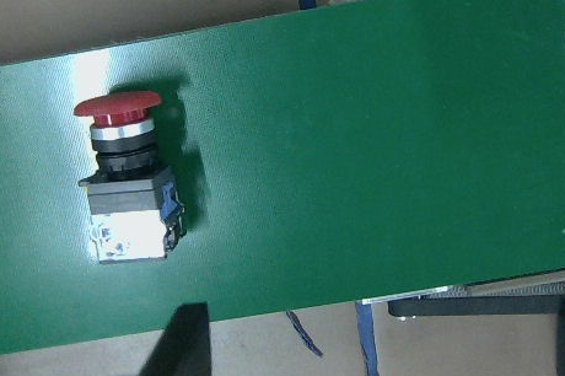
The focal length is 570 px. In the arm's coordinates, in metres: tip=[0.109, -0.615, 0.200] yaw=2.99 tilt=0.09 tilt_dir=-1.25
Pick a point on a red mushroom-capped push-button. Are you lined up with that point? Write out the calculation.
Red mushroom-capped push-button: at (118, 108)
Where the gripper would land: (373, 219)
Offset right in the image: about -0.119 m
Offset up in the image: about 0.060 m
Image right, in the arm's axes = (cos(yaw), sin(yaw)) = (cos(2.99), sin(2.99)) = (-0.989, 0.151)
Image up, in the arm's axes = (-sin(yaw), cos(yaw)) = (-0.151, -0.989)
Move = offset right * image right + offset up * image up = -0.119 * (-0.989, 0.151) + 0.060 * (-0.151, -0.989) = (0.109, -0.077) m
Goal = tip + move = (0.109, -0.615) + (0.109, -0.077) = (0.218, -0.692) m
Distance to move = sqrt(0.109^2 + (-0.077)^2) = 0.133 m
Lined up (within 0.02 m)? 0.133 >= 0.02, so no
